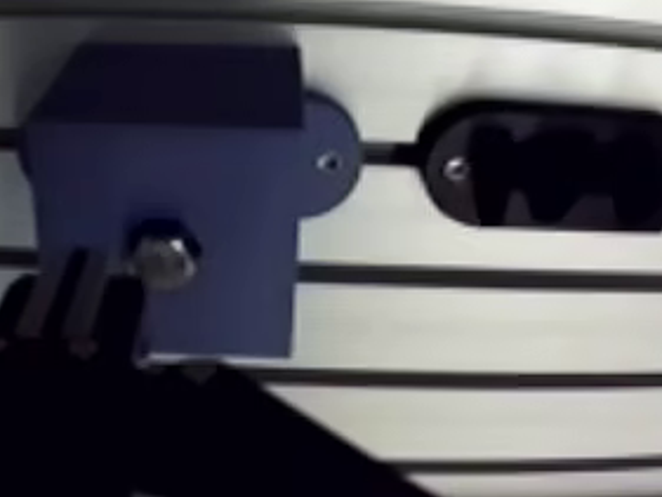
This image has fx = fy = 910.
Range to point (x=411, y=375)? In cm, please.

approximately 36.9 centimeters

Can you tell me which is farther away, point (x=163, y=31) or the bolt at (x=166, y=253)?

point (x=163, y=31)

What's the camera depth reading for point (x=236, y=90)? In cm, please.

approximately 25.6 centimeters

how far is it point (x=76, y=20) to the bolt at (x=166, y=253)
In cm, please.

approximately 9.6 centimeters

